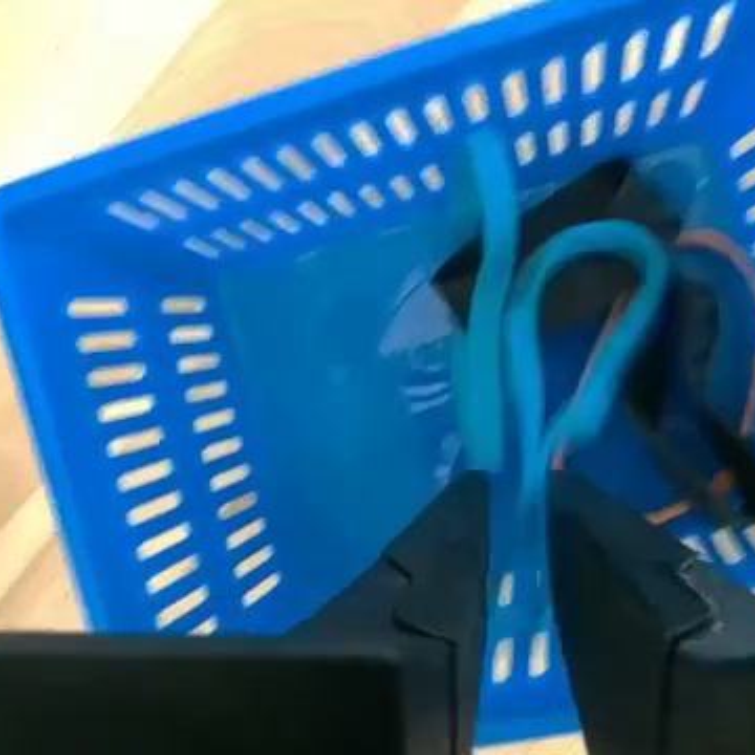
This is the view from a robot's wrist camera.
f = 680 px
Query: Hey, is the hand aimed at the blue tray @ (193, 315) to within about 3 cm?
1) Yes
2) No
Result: 2
